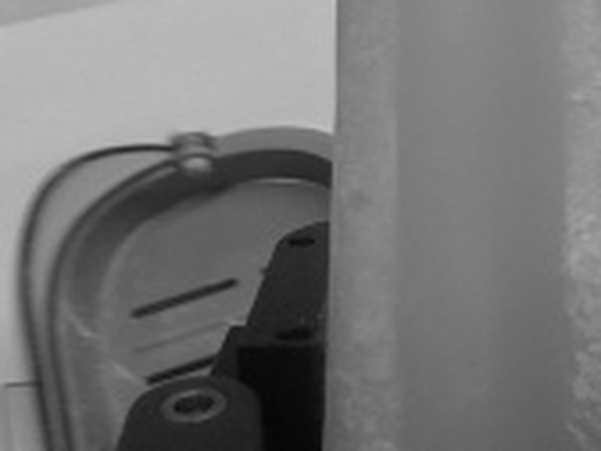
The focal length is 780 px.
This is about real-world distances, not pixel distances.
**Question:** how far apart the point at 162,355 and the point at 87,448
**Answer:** approx. 2.5 centimetres

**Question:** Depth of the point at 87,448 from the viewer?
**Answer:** approx. 16.6 centimetres

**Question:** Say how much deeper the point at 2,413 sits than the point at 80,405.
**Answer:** approx. 2.8 centimetres

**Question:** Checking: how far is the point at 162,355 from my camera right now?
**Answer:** approx. 17.8 centimetres

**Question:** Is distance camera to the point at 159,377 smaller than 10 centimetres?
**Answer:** no

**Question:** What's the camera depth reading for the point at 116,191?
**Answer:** approx. 18.2 centimetres

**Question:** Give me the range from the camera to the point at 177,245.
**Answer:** approx. 18.7 centimetres

